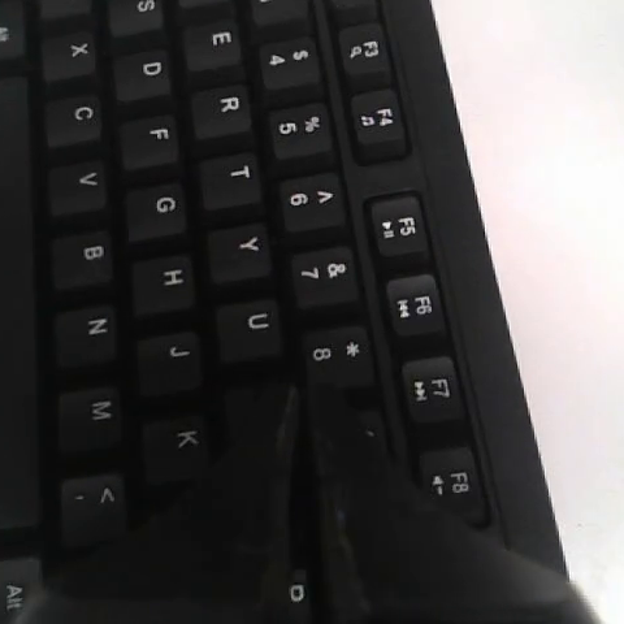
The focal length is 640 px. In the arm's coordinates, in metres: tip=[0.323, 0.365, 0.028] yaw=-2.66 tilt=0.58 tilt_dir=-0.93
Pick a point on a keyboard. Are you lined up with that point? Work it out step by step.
Keyboard: at (186, 204)
Where the gripper would land: (308, 460)
Offset right in the picture ≈ -0.030 m
Offset up in the picture ≈ 0.060 m
Picture right, in the arm's axes = (cos(yaw), sin(yaw)) = (cos(-2.66), sin(-2.66)) = (-0.886, -0.463)
Picture up, in the arm's axes = (-sin(yaw), cos(yaw)) = (0.463, -0.886)
Move = offset right × picture right + offset up × picture up = -0.030 × (-0.886, -0.463) + 0.060 × (0.463, -0.886) = (0.054, -0.039) m
New position = tip + move = (0.323, 0.365) + (0.054, -0.039) = (0.377, 0.326) m
Length of the move = √(0.054² + (-0.039)²) = 0.067 m
Lined up (within 0.02 m)? 0.067 ≥ 0.02, so no
